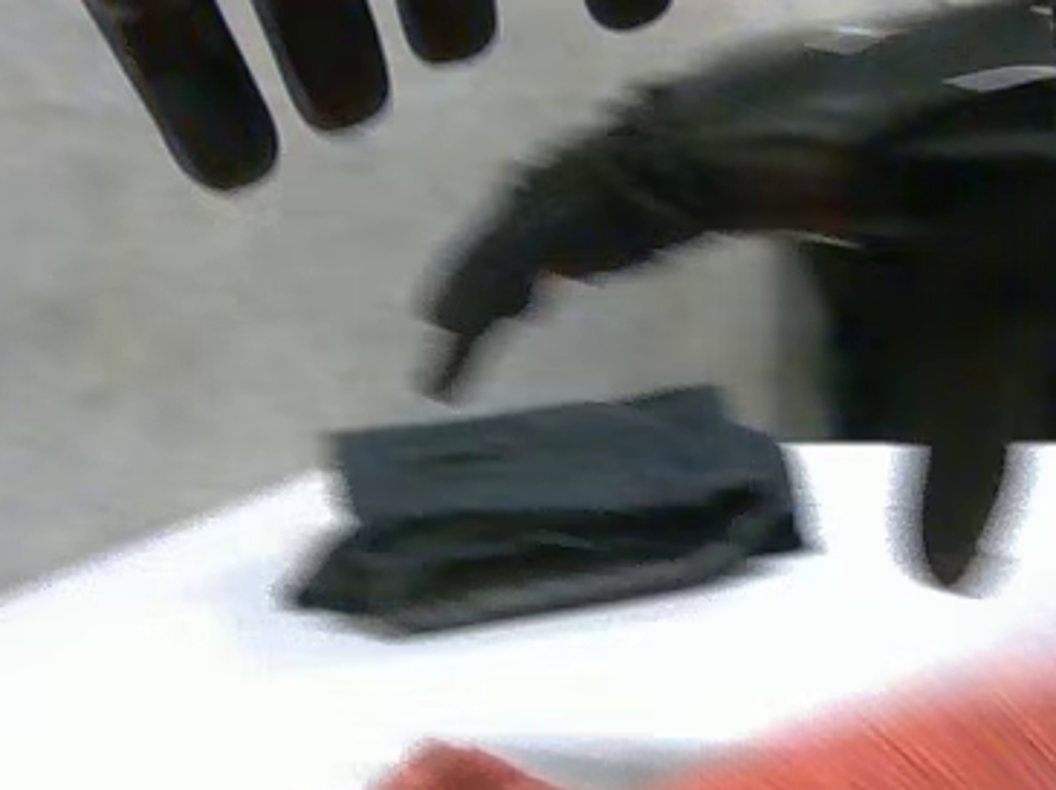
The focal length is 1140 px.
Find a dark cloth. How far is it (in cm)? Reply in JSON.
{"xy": [533, 510], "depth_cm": 52.1}
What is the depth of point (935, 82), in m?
0.224
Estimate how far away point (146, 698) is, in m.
0.498
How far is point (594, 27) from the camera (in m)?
1.348
